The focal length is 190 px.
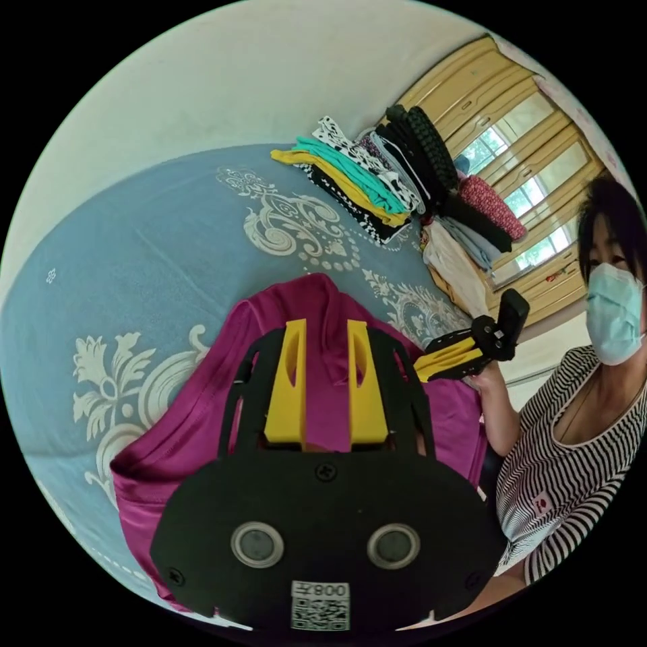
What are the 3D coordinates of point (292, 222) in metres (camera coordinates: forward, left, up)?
(0.300, 0.059, 0.190)

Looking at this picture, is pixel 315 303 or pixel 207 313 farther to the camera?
pixel 315 303

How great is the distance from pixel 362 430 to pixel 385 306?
0.29m

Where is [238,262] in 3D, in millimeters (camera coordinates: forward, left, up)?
(222, 112, 87)

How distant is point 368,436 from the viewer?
0.203 feet

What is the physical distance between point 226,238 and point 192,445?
0.25 metres

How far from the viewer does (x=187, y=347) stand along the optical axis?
6.27 inches

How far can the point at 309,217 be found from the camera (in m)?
0.33

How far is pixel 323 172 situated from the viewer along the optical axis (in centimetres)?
36.8

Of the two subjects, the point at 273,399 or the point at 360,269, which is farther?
the point at 360,269

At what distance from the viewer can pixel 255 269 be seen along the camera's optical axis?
0.758 ft

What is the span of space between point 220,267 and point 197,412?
16.8 centimetres

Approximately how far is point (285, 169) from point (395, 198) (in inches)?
11.09

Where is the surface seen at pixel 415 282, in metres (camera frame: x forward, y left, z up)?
(0.430, -0.222, 0.118)

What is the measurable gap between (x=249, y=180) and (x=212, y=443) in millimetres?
436

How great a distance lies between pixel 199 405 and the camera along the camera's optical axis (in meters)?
0.14

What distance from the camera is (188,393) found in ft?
0.46

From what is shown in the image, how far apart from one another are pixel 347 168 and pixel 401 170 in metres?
0.38

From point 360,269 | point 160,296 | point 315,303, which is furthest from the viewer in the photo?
point 360,269

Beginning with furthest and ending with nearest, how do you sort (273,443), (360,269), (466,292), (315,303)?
(466,292), (360,269), (315,303), (273,443)

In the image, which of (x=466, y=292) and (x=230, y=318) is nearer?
(x=230, y=318)

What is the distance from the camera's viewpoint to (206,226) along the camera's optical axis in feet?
0.70

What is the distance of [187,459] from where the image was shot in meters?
0.12
